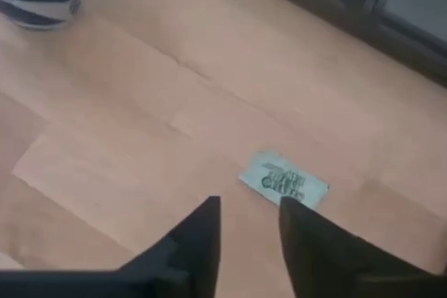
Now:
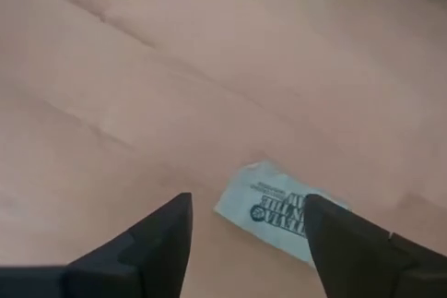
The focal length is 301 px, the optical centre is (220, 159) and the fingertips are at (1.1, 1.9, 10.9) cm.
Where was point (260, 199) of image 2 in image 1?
[268, 173]
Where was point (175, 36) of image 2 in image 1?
[222, 73]
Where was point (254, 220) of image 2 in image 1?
[264, 186]
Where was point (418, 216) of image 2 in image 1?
[376, 193]
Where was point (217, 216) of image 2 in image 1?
[241, 182]
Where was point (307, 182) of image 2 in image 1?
[299, 164]
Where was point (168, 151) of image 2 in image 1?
[213, 141]
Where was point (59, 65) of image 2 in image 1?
[150, 87]
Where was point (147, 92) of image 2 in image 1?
[202, 106]
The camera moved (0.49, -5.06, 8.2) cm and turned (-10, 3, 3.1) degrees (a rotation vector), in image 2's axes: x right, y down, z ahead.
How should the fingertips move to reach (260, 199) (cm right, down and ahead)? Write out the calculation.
Same point in image 1: (268, 173)
Lens distortion: small
With the camera's turn undone = (268, 173) rotated by (10, -3, -3.1) degrees = (251, 118)
Shift in y = 118 - 199 = -81 px
Pixels from centre = 118 - 159 = -41 px
Depth = (focal length × move down - pixels from centre × move ahead) / shift = (301 × (-5.06) - (-41) × 8.2) / (-81) = (-1523.06 - (-336.2)) / (-81) = -1186.86 / (-81) = 14.7 cm
Right of the camera = (x - centre x) × depth / focal length = (260 - 220) × 14.7 / 301 = 2.0 cm
Down from the camera = (y - centre y) × depth / focal length = (199 - 159) × 14.7 / 301 = 2.0 cm
From the fingertips = (right, down, depth) - fingertips = (2.0, 2.0, 14.7) - (1.1, 1.9, 10.9) = (0.9, 0.1, 3.8) cm
Between the fingers? no
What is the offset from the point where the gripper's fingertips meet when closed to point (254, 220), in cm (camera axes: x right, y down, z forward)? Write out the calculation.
Same point in image 1: (264, 186)
Lens distortion: small
With the camera's turn undone = (264, 186) rotated by (10, -3, -3.1) degrees = (248, 131)
Shift in y = 131 - 220 = -89 px
Pixels from centre = 131 - 159 = -28 px
Depth = (focal length × move down - pixels from centre × move ahead) / shift = (301 × (-5.06) - (-28) × 8.2) / (-89) = (-1523.06 - (-229.6)) / (-89) = -1293.46 / (-89) = 14.5 cm
Right of the camera = (x - centre x) × depth / focal length = (254 - 220) × 14.5 / 301 = 1.6 cm
Down from the camera = (y - centre y) × depth / focal length = (220 - 159) × 14.5 / 301 = 2.9 cm
From the fingertips = (right, down, depth) - fingertips = (1.6, 2.9, 14.5) - (1.1, 1.9, 10.9) = (0.5, 1.0, 3.6) cm
Between the fingers? no
